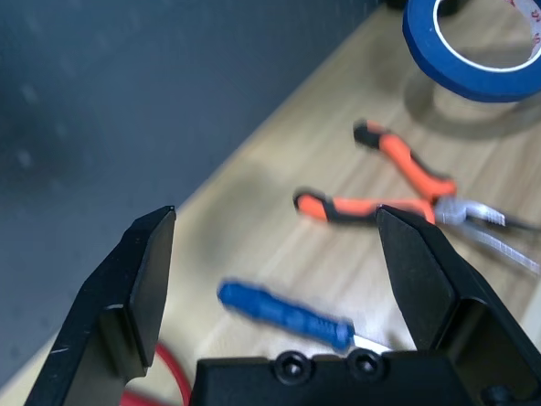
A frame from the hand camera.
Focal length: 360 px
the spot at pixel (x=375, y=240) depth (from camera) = 10 inches.
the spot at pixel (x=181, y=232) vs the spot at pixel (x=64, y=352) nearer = The spot at pixel (x=64, y=352).
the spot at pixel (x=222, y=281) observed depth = 10 inches.
